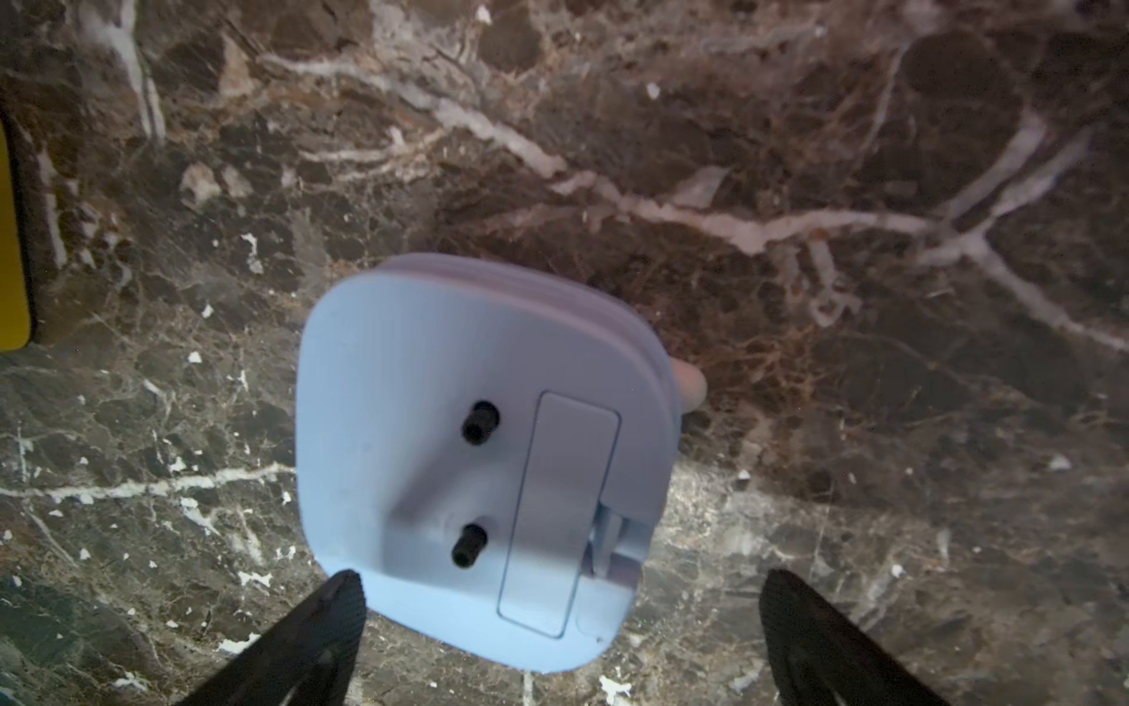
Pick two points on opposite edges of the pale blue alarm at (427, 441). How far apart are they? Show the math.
True size ≈ 8.7 cm
Edges: (297, 404), (662, 508)
Size in pixels = √((662 - 297)² + (508 - 404)²) = 380 px
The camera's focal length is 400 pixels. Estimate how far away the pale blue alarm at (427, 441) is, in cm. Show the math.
Distance from the camera = focal length · true size / size in pixels = 400 · 8.7 / 380 = 9.2 cm
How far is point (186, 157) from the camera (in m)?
0.128
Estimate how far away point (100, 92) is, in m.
0.128
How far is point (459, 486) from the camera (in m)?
0.090
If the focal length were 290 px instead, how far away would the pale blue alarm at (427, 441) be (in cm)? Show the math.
Distance from the camera = focal length · true size / size in pixels = 290 · 8.7 / 380 = 6.6 cm
